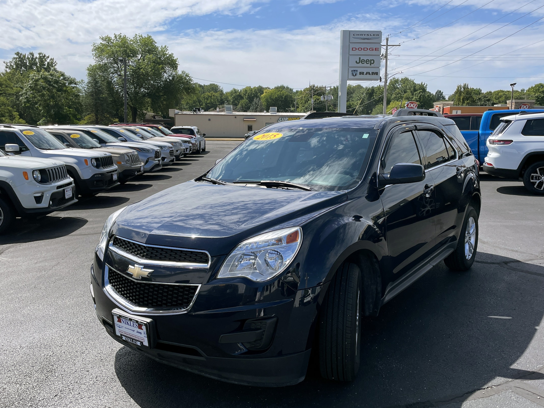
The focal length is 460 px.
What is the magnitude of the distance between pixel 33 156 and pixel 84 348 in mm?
7857

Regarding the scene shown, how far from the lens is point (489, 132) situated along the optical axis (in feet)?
45.7

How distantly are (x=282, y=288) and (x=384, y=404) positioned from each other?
1.02 meters

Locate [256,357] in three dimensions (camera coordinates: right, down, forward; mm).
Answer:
(-83, 823, 2450)

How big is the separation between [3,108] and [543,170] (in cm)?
7916

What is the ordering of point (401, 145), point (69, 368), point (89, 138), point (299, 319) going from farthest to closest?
1. point (89, 138)
2. point (401, 145)
3. point (69, 368)
4. point (299, 319)

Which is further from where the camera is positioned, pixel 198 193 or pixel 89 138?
pixel 89 138

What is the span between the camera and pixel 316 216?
2787mm

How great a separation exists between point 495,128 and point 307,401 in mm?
13221

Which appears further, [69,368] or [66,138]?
[66,138]

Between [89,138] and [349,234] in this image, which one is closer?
[349,234]

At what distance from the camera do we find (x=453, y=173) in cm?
474

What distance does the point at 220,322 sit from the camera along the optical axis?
7.93 ft

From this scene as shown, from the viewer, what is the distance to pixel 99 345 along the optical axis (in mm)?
3567

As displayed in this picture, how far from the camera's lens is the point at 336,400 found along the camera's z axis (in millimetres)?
2793

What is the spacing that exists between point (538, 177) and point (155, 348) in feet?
37.8

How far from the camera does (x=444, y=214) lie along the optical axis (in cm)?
442

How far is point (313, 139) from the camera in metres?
3.97

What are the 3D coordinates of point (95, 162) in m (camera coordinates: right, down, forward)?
(-4.04, -0.95, 10.68)

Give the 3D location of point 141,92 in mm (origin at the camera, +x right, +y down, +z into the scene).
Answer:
(-19560, -16745, 70245)

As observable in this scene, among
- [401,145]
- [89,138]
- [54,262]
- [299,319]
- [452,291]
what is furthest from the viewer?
[89,138]

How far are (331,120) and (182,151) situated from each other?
21.1 metres

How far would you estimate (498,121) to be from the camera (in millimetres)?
14206
